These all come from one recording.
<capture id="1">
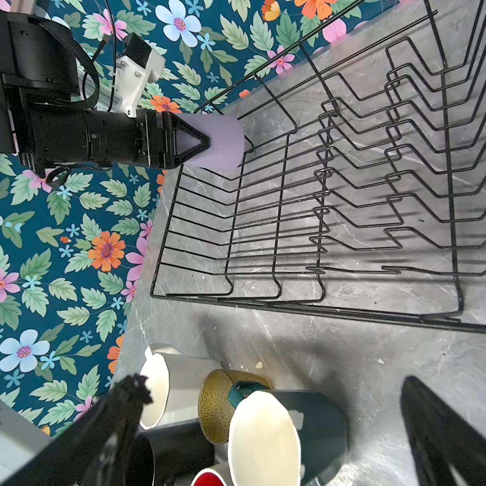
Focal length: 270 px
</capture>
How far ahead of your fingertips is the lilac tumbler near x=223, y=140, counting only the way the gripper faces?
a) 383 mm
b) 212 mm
a)

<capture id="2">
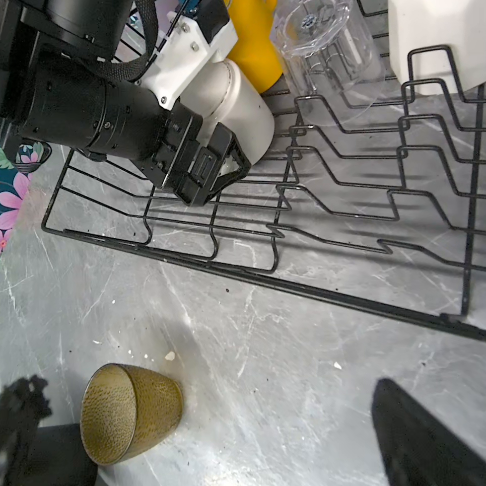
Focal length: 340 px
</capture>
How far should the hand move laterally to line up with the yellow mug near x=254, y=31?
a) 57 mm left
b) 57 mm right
b)

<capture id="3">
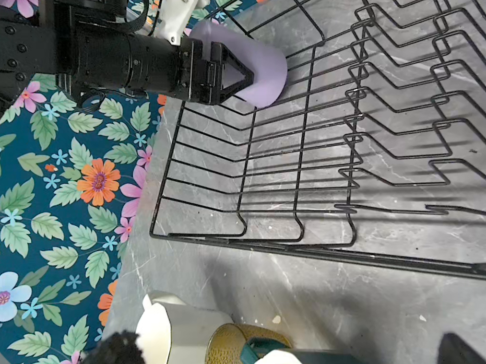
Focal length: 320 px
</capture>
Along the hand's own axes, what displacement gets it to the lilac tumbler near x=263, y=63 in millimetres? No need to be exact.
17 mm left; 2 mm up; 412 mm forward.

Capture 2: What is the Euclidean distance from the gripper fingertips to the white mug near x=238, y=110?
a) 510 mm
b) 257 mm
b)

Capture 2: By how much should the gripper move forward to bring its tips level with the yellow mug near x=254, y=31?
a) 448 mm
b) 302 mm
b)

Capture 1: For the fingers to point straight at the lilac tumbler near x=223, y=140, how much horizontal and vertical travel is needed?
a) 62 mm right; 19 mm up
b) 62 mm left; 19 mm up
b)

